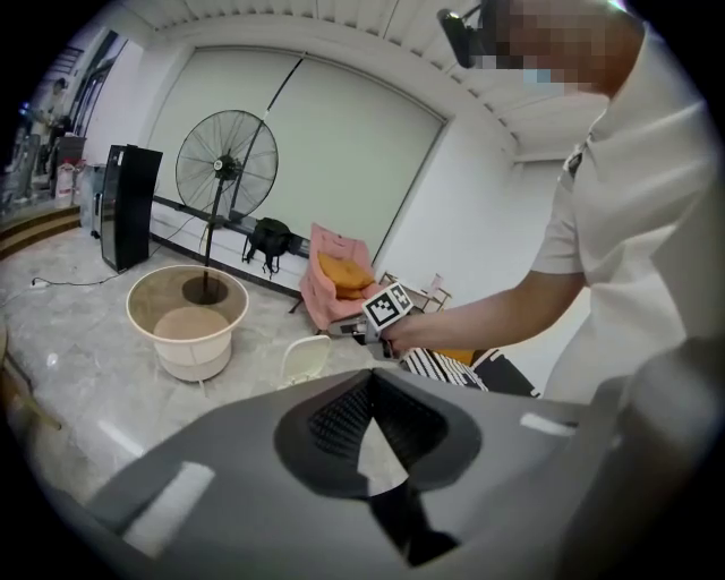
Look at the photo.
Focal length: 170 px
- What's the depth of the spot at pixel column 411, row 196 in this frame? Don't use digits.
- One hundred sixty-six centimetres.
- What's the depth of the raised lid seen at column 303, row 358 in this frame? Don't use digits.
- Fifty-eight centimetres.
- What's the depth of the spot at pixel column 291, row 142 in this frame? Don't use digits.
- One hundred thirty-nine centimetres.
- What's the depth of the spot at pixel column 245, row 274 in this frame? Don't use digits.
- One hundred sixty-three centimetres.
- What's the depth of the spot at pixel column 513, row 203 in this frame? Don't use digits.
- One hundred sixty-two centimetres.
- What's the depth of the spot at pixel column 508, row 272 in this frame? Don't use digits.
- One hundred forty-seven centimetres.
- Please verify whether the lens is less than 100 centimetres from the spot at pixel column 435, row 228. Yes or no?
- No.
